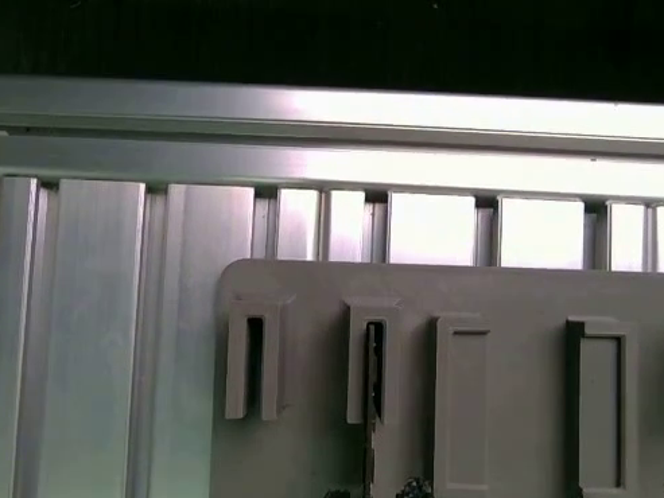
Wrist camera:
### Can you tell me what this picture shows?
A plate with raised, slotted holders lies on a ribbed, shiny metal surface, with a thin dark object at one of the slots and a dark area beyond.

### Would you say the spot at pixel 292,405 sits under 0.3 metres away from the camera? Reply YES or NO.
YES

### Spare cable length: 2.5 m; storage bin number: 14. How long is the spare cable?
2.5 m

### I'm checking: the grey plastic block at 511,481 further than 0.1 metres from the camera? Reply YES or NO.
YES

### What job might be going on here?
Possibly inserting or removing a part from a slotted holder

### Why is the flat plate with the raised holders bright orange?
The plate isn't orange; it's a dull grey.

